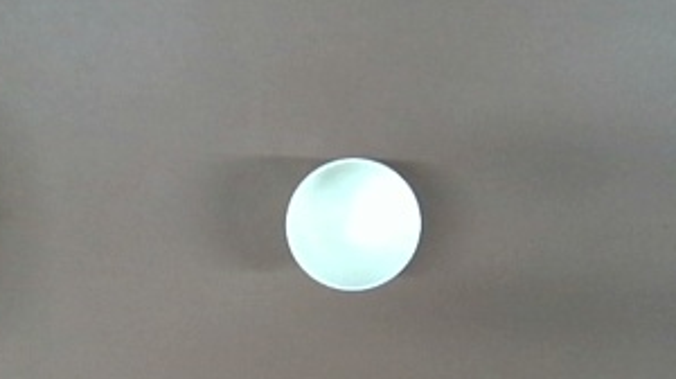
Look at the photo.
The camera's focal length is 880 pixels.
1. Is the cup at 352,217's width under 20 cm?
yes
